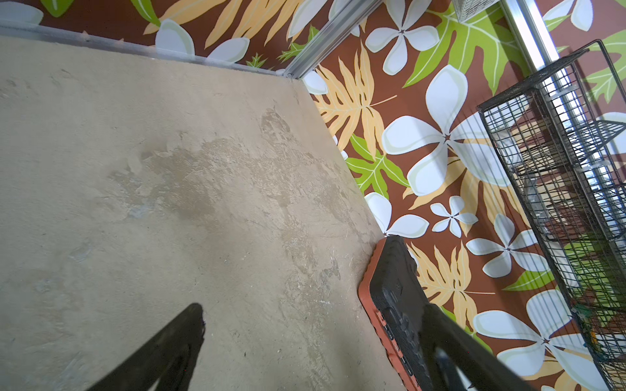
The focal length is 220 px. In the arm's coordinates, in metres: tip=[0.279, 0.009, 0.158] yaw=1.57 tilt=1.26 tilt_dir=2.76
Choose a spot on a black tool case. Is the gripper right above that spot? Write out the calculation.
Black tool case: pixel (390, 270)
Going straight down, the gripper lands at: (167, 340)
Error right in the picture ~ 0.313 m
Error up in the picture ~ 0.107 m
Picture right, in the arm's axes = (cos(yaw), sin(yaw)) = (cos(1.57), sin(1.57)) = (0.001, 1.000)
Picture up, in the arm's axes = (-sin(yaw), cos(yaw)) = (-1.000, 0.001)
Move = error right * picture right + error up * picture up = 0.313 * (0.001, 1.000) + 0.107 * (-1.000, 0.001) = (-0.107, 0.313) m
New position = tip + move = (0.279, 0.009) + (-0.107, 0.313) = (0.172, 0.322) m
Distance to move = sqrt((-0.107)**2 + 0.313**2) = 0.331 m
Lined up (within 0.02 m)? 0.331 >= 0.02, so no
